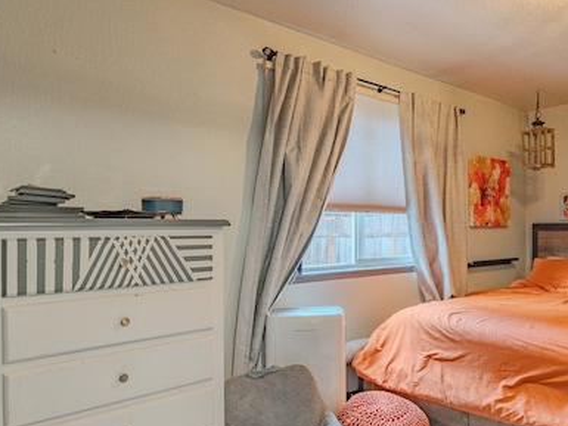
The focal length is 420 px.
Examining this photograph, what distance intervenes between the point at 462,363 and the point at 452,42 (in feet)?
6.60

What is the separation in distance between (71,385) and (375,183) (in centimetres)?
214

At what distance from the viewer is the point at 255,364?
2394 millimetres

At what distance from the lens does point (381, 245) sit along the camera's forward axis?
321 centimetres

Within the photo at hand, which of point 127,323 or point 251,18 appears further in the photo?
point 251,18

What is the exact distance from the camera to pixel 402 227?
131 inches

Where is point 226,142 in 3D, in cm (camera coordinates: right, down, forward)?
(-30, -39, 249)

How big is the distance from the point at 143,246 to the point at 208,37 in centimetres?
130

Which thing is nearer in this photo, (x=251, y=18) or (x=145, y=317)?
(x=145, y=317)

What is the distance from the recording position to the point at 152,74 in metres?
2.31

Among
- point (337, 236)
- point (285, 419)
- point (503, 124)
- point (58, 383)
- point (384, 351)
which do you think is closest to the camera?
point (58, 383)

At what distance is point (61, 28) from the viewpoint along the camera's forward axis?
2.12 metres

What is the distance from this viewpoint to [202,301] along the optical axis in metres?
1.85

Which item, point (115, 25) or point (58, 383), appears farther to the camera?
point (115, 25)

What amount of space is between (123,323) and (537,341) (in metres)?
1.79

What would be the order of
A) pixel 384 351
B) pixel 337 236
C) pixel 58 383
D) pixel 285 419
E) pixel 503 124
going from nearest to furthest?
pixel 58 383
pixel 285 419
pixel 384 351
pixel 337 236
pixel 503 124

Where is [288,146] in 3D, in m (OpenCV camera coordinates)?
(0.04, -0.38, 2.52)

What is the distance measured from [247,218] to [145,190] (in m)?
0.56

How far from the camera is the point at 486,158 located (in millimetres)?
3718

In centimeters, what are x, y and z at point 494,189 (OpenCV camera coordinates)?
(202, -23, 377)

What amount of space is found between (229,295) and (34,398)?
106 centimetres

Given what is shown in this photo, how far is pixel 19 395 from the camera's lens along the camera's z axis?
1522 millimetres

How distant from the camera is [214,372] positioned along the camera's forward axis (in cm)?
185
